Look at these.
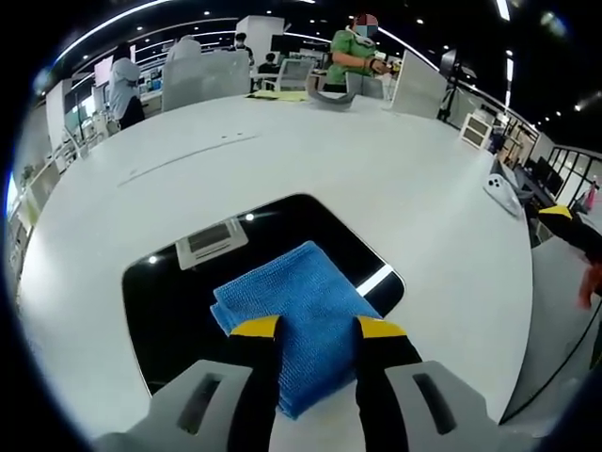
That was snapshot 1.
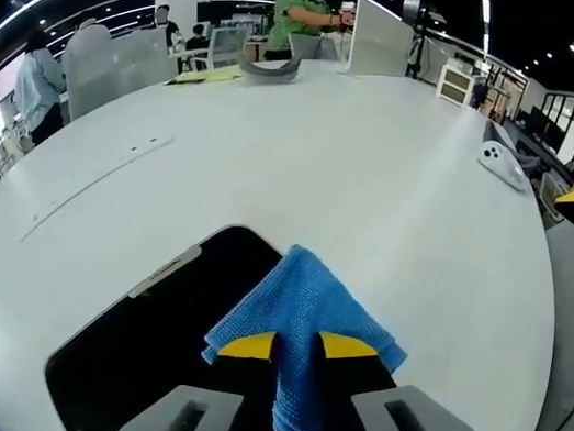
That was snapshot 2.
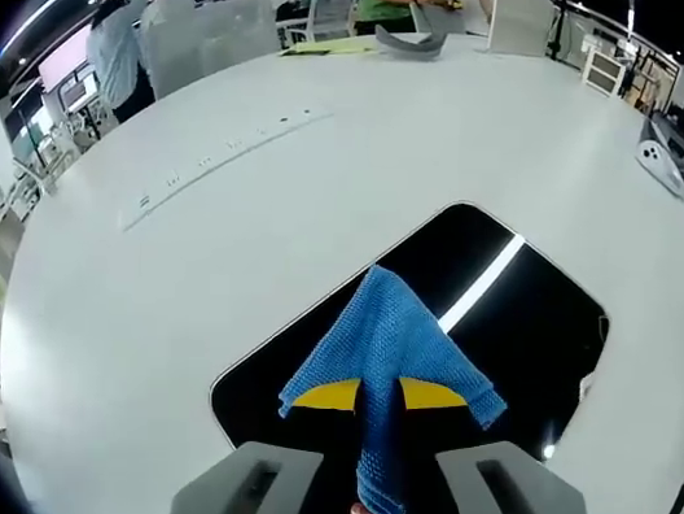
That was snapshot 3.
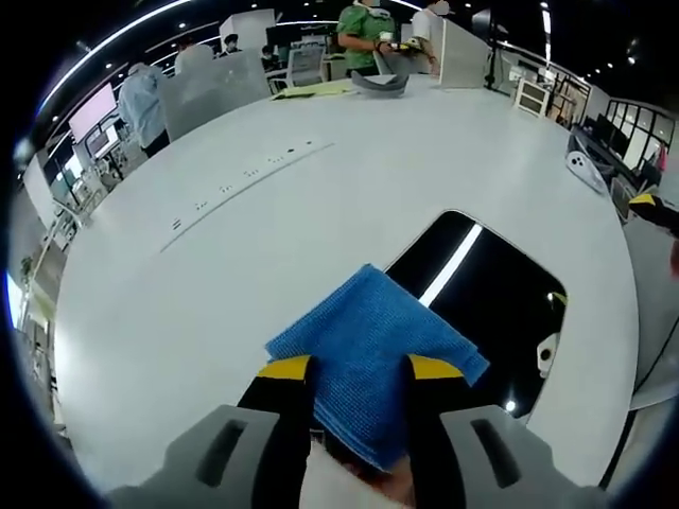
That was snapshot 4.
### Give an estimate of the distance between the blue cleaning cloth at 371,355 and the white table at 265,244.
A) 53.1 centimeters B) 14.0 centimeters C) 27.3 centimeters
B

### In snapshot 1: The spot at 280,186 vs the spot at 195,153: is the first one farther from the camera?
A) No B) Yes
A

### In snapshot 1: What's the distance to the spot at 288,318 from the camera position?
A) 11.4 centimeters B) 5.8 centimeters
A

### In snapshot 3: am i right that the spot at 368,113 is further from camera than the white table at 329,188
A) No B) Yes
B

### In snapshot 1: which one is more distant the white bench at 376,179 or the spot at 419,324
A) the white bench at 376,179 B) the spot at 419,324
A

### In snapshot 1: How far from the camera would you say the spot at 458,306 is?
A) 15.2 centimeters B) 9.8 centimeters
A

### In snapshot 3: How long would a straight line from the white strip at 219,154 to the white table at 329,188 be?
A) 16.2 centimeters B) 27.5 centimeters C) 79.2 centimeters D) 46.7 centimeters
A

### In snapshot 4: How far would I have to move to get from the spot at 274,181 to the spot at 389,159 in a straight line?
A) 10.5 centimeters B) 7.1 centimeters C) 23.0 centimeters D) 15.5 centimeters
D

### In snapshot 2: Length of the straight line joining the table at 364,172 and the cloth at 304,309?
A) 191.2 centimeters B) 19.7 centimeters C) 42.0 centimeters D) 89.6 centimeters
B

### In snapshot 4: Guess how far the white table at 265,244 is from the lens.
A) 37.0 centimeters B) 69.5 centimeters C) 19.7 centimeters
C

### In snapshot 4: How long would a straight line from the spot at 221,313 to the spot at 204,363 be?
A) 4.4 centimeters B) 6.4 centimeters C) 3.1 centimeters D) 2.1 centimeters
A

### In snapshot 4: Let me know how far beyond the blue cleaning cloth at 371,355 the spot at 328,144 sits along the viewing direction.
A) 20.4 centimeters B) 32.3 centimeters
A

